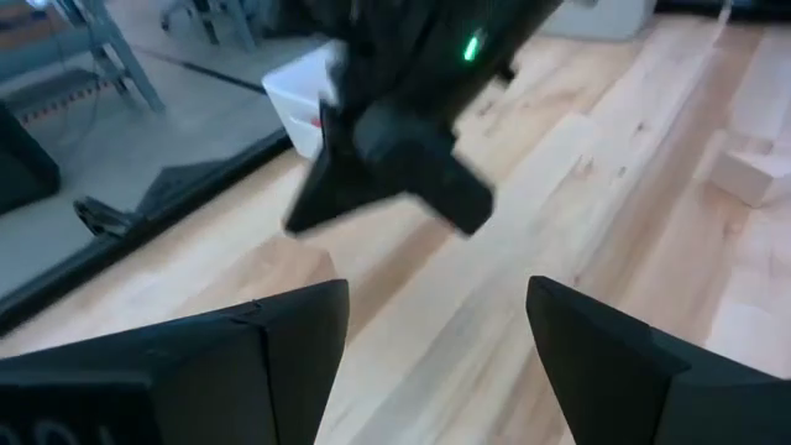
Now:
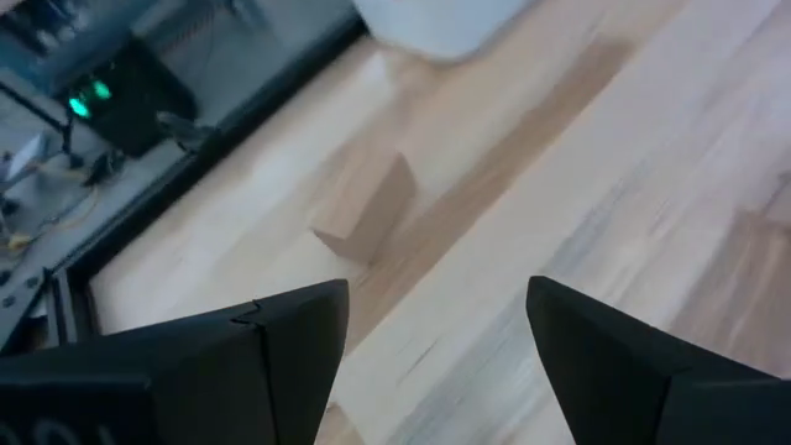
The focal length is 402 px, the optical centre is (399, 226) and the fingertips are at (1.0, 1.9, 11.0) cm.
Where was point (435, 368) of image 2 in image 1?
[358, 419]
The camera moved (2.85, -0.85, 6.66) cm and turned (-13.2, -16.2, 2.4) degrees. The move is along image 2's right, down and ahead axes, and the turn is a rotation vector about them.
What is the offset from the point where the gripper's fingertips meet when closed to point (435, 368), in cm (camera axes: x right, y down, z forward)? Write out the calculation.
Match in image 1: (358, 419)
Lens distortion: small
Without the rotation = (358, 419) rotated by (13.2, 16.2, -2.4) degrees = (478, 315)
Disparity in y = 315 - 368 = -53 px
Pixels from centre = 315 - 226 = 89 px
Depth = (focal length * move down - pixels from centre * move ahead) / disparity = (402 * (-0.85) - 89 * 6.66) / (-53) = (-341.7 - 592.74) / (-53) = -934.44 / (-53) = 17.6 cm
Right of the camera = (x - centre x) * depth / focal length = (435 - 399) * 17.6 / 402 = 1.6 cm
Down from the camera = (y - centre y) * depth / focal length = (368 - 226) * 17.6 / 402 = 6.2 cm
Offset = (right, down, depth) - fingertips = (1.6, 6.2, 17.6) - (1.0, 1.9, 11.0) = (0.6, 4.3, 6.6) cm
If I closed now, would that point be between the fingertips? no
